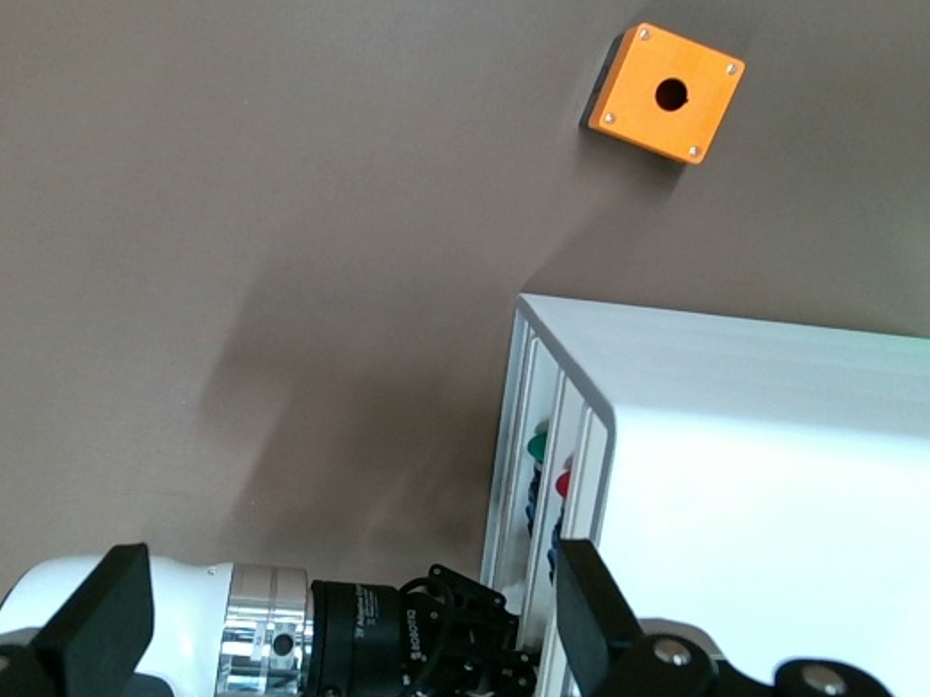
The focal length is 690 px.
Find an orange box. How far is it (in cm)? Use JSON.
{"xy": [665, 88], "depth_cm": 46.4}
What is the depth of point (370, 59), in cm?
51.9
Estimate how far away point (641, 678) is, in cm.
9.8
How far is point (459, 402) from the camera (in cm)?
58.4
